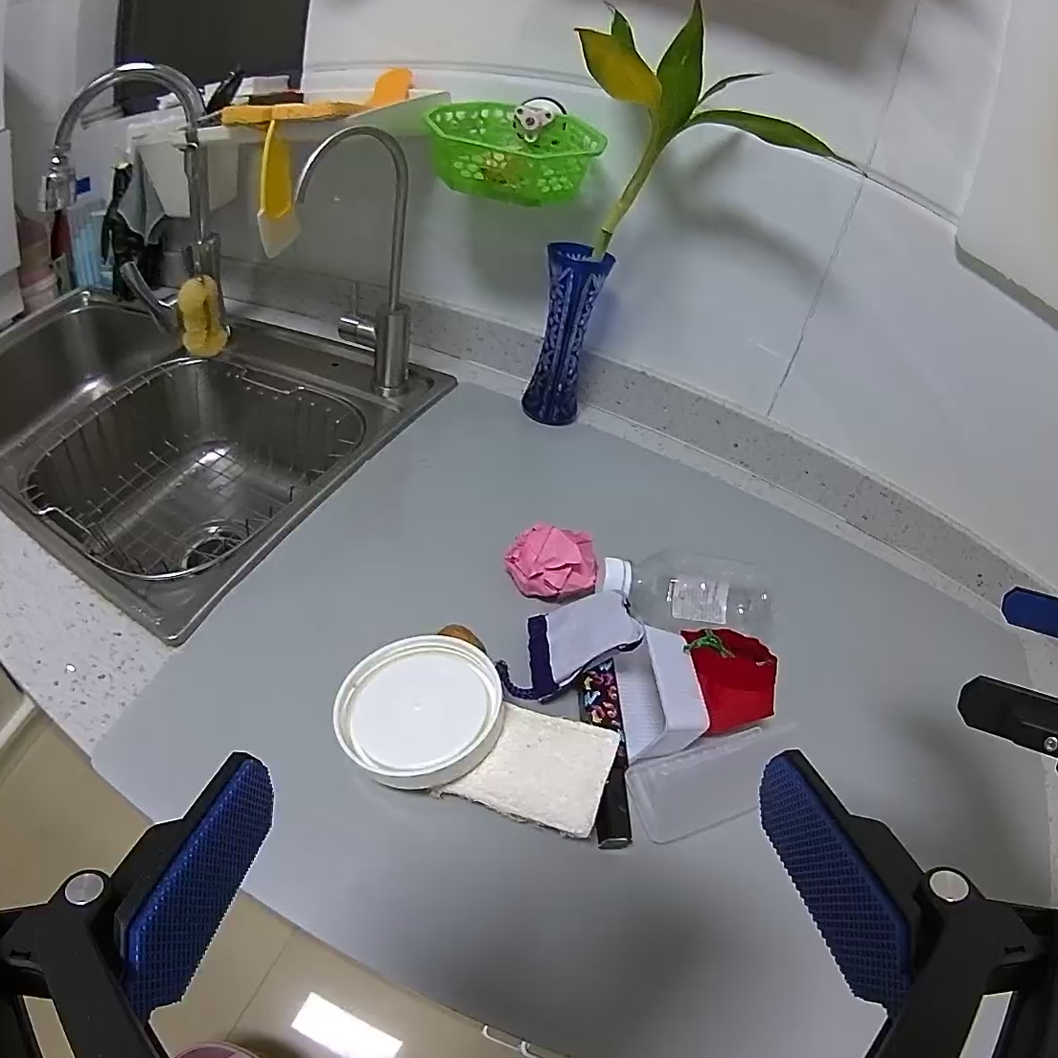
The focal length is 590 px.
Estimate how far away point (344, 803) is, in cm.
30.2
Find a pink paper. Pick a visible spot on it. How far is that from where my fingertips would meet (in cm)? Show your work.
Where the fingertips would meet: at (516, 749), depth ≈ 13.1 cm
Pink paper: at (546, 560), depth ≈ 40.3 cm
Forward = object depth − fingertip depth = 40.3 − 13.1 = 27.2 cm
Right of the fingertips ≈ 2.0 cm
Down from the fingertips ≈ -5.9 cm
Straight-line distance = √(forward² + right² + down²) = √(27.2² + 2.0² + (-5.9)²) = 27.9 cm
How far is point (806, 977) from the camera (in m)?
0.263
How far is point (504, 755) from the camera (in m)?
0.310
